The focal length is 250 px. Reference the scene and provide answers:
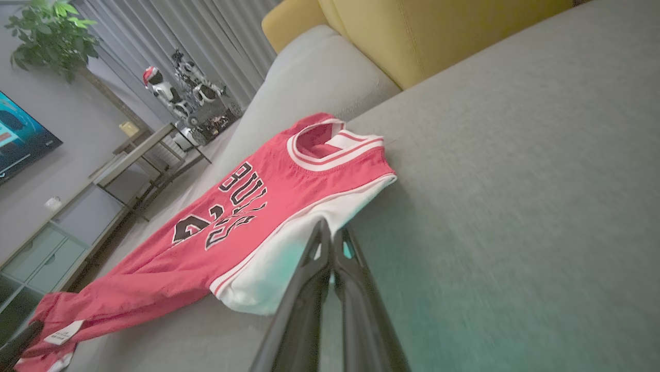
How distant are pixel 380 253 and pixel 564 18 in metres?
0.390

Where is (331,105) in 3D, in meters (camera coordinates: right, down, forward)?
(0.002, -0.232, 0.579)

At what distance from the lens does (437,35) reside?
432 mm

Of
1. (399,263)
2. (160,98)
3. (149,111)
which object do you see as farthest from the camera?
(149,111)

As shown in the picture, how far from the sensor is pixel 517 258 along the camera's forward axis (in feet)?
0.447

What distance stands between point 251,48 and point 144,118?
5.551 ft

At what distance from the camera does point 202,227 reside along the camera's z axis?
0.303m

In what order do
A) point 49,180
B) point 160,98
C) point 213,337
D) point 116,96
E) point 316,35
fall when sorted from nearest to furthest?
point 213,337
point 316,35
point 49,180
point 116,96
point 160,98

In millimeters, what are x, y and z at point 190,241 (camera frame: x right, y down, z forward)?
(-157, 39, 284)

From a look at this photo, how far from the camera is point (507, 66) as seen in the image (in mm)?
266

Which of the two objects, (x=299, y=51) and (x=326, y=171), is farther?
(x=299, y=51)

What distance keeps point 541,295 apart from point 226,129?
3455 mm

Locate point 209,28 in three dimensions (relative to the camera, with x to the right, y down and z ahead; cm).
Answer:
(-148.9, -220.4, 306.1)

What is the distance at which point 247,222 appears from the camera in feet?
0.845

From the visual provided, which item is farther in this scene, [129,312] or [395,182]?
[129,312]

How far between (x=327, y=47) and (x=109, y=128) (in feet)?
10.092

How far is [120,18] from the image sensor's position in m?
2.909

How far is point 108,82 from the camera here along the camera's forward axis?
9.838ft

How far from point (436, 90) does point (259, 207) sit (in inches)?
9.93

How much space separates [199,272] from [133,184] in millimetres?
2838

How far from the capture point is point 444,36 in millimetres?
432

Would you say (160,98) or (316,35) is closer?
(316,35)

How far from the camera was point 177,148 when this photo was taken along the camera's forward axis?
325.3 cm
